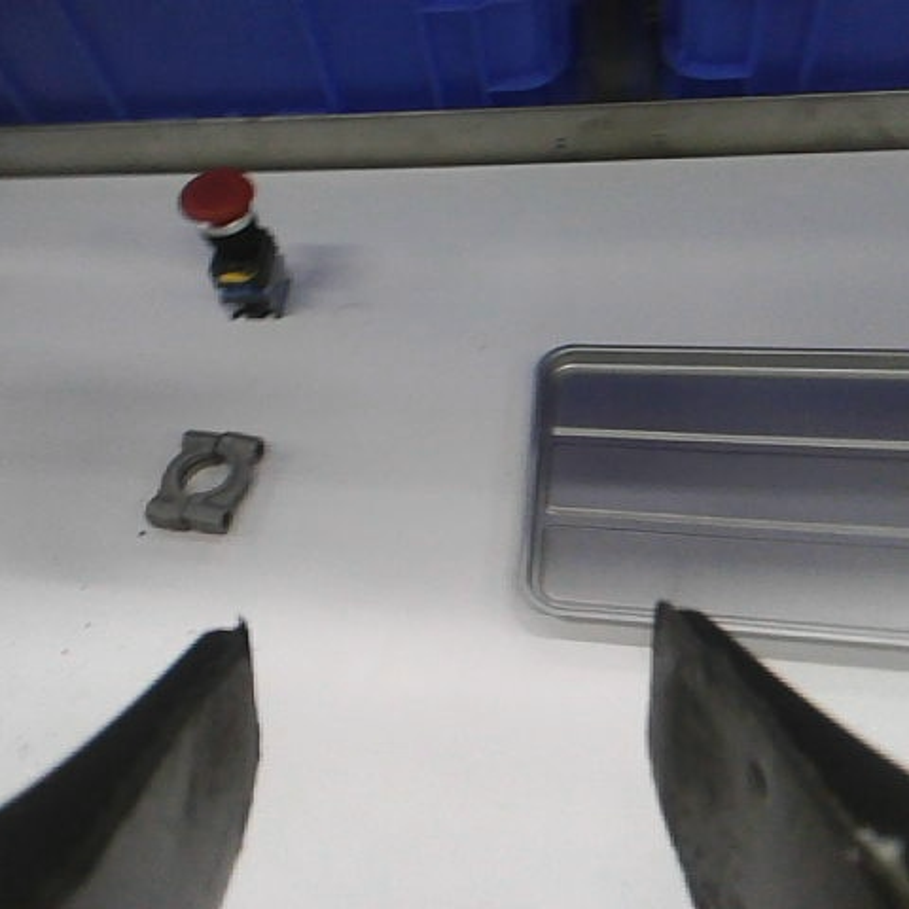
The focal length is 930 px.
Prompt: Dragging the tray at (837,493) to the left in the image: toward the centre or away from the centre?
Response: toward the centre

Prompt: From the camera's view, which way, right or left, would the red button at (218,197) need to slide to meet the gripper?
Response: right

